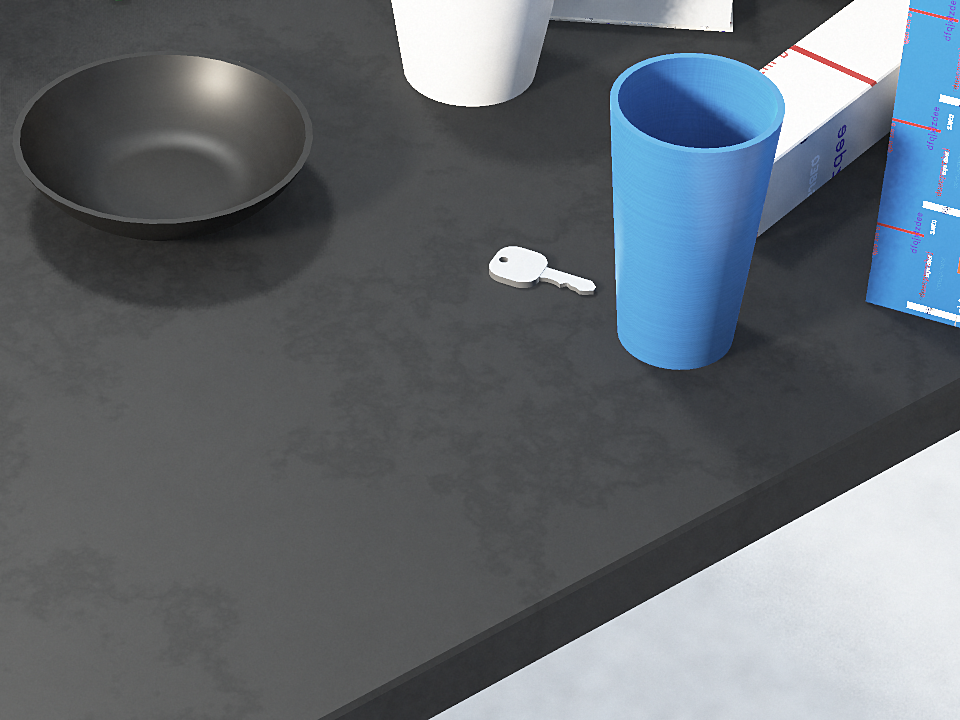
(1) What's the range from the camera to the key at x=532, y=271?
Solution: 124 cm.
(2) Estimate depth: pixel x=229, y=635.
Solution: 107 cm.
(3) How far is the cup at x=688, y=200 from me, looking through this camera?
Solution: 114 cm.
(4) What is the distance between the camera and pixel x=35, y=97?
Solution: 127 cm.
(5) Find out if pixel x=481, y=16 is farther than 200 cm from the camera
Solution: No.
